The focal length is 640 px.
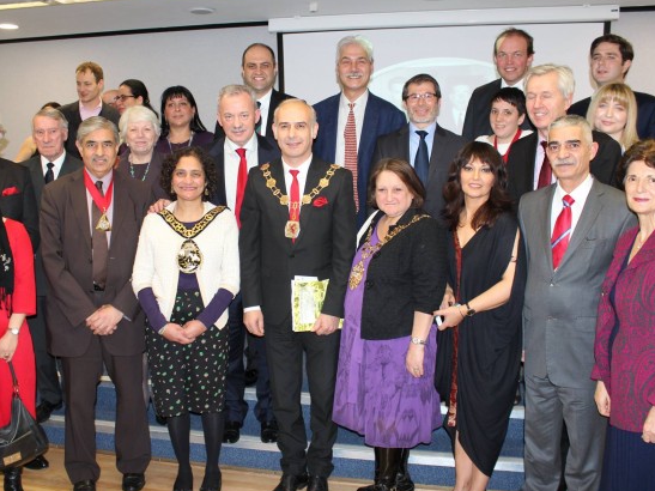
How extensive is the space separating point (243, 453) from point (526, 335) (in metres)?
1.76

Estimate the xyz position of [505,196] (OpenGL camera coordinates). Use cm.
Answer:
(74, 20, -268)

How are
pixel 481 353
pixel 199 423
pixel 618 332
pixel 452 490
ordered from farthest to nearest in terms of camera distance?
pixel 199 423 → pixel 452 490 → pixel 481 353 → pixel 618 332

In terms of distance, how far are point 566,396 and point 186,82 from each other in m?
6.17

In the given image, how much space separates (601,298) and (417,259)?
28.1 inches

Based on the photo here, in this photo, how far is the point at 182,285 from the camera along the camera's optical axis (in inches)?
116

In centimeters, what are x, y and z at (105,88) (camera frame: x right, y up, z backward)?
(-283, 201, -796)

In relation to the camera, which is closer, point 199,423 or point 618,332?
point 618,332

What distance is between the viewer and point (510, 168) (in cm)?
319

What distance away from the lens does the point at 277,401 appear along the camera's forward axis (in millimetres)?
3024

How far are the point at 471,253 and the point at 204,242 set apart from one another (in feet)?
3.93

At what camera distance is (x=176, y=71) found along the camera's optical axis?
750 cm

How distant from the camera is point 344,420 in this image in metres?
2.87

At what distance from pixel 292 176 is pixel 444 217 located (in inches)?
27.8

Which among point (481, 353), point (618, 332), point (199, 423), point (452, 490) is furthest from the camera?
point (199, 423)

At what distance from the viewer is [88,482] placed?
3.21 metres

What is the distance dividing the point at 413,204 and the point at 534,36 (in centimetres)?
478

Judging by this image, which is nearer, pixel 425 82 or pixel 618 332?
pixel 618 332

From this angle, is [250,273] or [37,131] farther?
[37,131]

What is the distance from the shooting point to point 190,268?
293 centimetres

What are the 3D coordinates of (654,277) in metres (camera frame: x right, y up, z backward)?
(1.08, -0.10, -2.17)

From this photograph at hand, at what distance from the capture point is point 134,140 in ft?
11.1

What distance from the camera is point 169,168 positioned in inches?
117
